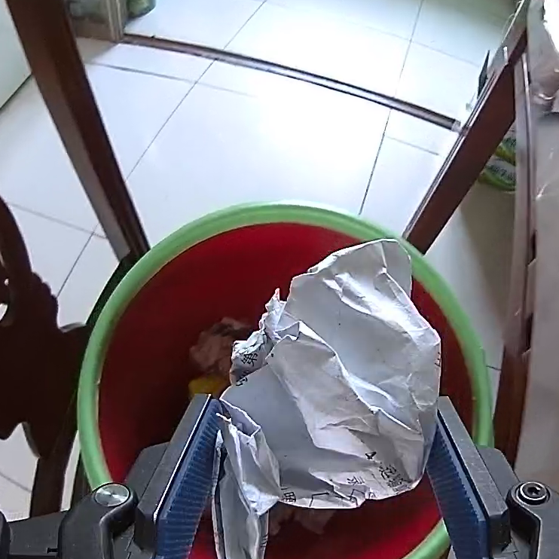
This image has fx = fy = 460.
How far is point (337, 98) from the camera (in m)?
1.325
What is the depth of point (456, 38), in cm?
163.8
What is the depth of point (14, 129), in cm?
111.3
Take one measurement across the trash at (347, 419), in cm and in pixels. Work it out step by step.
Real size ≈ 4.9 cm
Endpoints: (224, 406), (433, 428)
Size in pixels = √((433 - 224)² + (428 - 406)²) = 210 px
